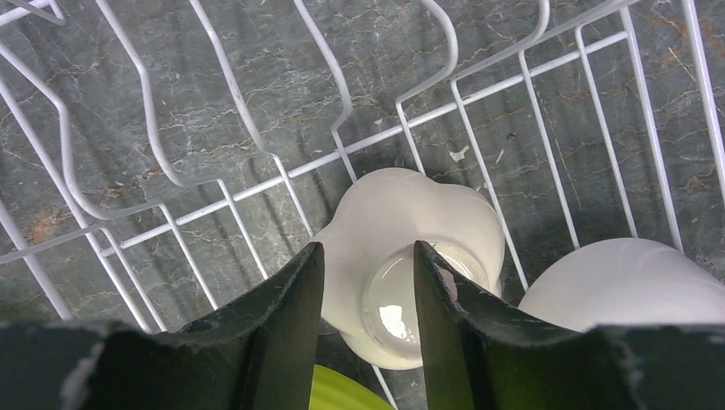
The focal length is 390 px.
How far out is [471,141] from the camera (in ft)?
0.67

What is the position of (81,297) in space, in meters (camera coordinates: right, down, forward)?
(-0.161, 0.053, 0.224)

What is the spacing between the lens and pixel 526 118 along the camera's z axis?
20.2 cm

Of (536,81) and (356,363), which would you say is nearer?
(536,81)

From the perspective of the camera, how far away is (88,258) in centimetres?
21.9

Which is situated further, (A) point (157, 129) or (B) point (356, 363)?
(B) point (356, 363)

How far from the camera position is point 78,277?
221 millimetres

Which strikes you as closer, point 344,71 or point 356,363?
point 344,71

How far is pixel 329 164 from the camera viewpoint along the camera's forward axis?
0.21 m

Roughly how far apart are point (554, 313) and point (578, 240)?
0.206ft

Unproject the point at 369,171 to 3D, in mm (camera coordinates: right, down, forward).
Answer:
(4, -18, 208)

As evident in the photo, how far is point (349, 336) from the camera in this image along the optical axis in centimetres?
17.0

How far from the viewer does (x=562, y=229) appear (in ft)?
0.71

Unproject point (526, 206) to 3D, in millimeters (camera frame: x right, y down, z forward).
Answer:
(91, 1, 212)

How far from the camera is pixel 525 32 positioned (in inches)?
7.62

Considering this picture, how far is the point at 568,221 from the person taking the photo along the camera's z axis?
0.21 m

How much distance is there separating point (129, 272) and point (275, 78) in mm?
137

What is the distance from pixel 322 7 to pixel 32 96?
15.6 centimetres

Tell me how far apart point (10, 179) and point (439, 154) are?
9.06 inches

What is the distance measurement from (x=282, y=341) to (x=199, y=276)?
0.525 ft

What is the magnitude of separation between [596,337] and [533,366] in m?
0.01
